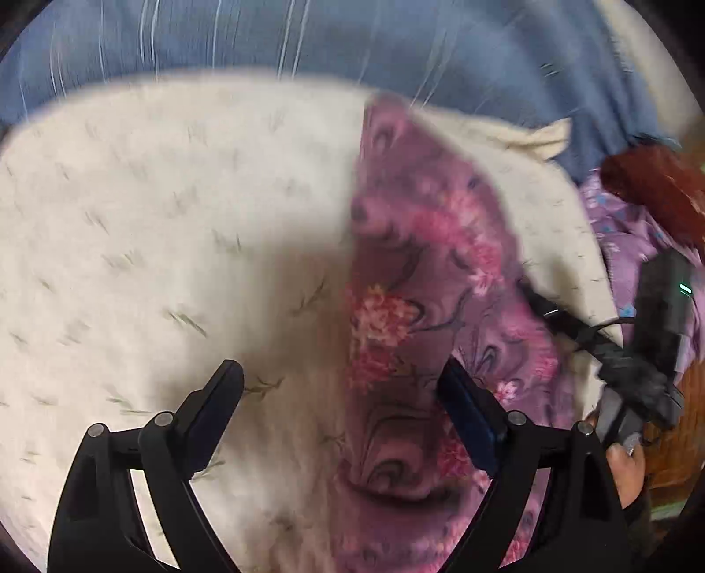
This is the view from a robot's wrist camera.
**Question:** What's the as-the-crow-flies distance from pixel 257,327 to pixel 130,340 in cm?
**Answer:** 7.8

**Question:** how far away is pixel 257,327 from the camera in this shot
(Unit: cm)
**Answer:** 14.3

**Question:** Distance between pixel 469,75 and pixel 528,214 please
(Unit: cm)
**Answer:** 18.8

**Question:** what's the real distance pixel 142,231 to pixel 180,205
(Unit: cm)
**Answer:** 3.1

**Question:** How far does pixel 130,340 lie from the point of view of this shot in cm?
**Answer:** 11.6

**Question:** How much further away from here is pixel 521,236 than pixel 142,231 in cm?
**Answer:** 9.9

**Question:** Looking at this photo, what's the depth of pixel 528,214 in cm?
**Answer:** 25.2

